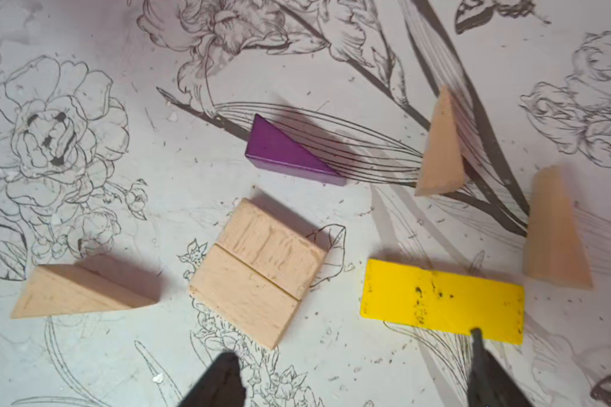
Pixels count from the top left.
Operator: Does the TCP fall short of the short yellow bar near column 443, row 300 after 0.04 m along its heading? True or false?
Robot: true
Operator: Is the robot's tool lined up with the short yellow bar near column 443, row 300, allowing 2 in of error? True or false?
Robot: false
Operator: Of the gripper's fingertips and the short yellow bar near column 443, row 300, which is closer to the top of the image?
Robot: the short yellow bar near column 443, row 300
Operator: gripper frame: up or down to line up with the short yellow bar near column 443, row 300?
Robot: down
